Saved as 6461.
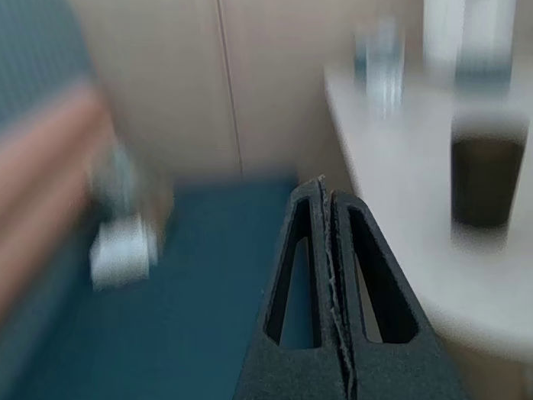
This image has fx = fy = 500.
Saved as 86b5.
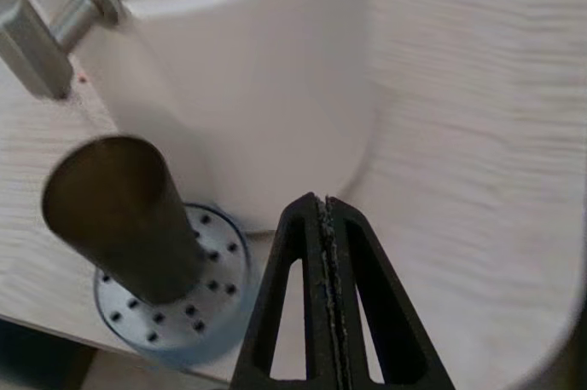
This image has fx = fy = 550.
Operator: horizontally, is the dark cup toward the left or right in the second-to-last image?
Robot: Right
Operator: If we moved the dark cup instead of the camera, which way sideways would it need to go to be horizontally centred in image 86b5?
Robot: Right
